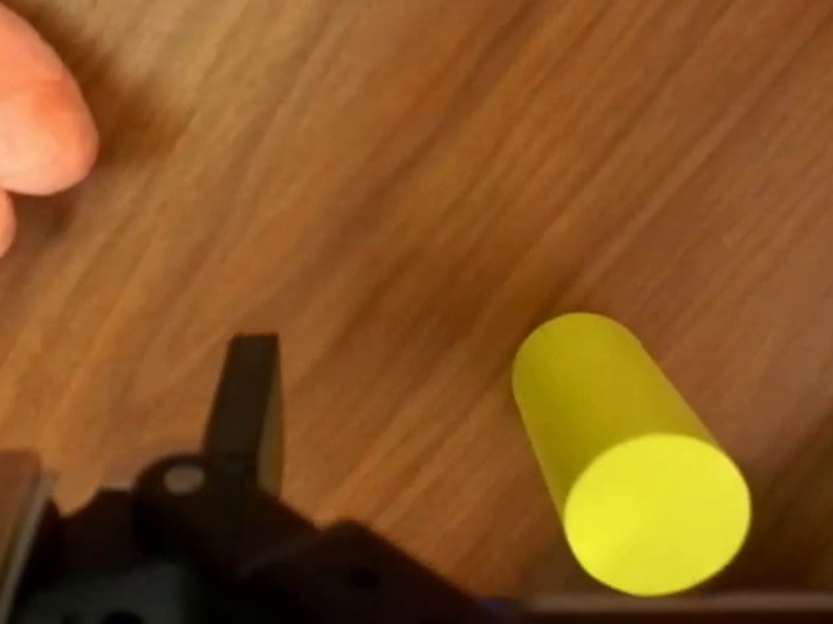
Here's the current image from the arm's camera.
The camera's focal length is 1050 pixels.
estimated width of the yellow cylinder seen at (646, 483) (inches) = 1.1
